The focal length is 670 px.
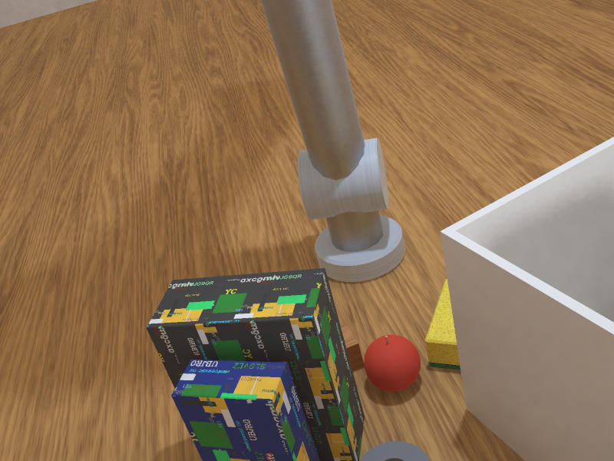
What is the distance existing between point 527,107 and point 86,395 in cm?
88.8

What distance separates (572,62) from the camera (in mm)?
1329

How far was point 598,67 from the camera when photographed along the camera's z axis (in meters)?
1.284

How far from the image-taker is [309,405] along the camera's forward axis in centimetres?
60.1

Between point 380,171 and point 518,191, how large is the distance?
0.874 ft

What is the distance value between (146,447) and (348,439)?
24.7cm

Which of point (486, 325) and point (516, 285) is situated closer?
point (516, 285)

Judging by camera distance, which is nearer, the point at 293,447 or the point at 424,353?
the point at 293,447

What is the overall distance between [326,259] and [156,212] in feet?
1.418

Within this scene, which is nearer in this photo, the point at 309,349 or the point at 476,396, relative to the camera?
the point at 309,349

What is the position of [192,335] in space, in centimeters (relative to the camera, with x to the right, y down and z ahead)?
(-9.9, 9.1, 57.7)

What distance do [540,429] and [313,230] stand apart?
531 mm

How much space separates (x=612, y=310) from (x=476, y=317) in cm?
23.8

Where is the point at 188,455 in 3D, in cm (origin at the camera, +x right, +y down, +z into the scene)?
(-12.7, 24.0, 71.1)

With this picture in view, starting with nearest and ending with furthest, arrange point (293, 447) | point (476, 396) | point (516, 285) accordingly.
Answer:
point (516, 285)
point (293, 447)
point (476, 396)

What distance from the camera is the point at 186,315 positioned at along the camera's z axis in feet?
1.912

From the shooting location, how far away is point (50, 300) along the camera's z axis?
103.6 centimetres

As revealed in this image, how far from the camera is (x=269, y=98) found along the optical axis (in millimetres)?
1551

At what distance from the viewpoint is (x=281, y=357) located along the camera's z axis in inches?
22.56

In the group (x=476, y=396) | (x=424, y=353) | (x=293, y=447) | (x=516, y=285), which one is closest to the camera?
(x=516, y=285)

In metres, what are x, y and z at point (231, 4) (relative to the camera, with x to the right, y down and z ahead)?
(-0.280, -0.838, 2.467)

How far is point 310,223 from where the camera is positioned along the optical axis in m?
1.047

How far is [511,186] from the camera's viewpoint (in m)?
1.004
